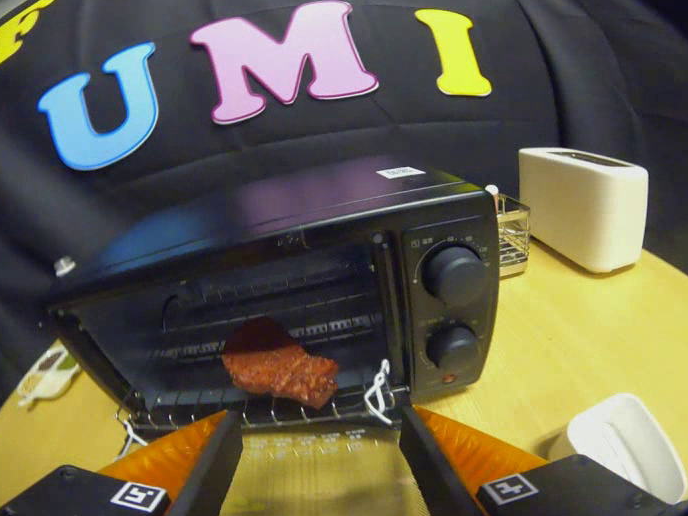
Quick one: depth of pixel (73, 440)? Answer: 21.9 centimeters
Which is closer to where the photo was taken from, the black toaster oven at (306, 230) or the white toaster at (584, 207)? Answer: The black toaster oven
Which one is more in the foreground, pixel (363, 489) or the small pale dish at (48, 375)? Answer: Pixel (363, 489)
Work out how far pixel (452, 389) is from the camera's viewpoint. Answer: 22.9 centimeters
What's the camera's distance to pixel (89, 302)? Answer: 17.0 centimeters
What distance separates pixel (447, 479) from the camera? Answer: 7.6 centimeters
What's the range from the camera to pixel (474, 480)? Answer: 7.2 centimeters
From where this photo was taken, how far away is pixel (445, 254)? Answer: 17.4 centimeters
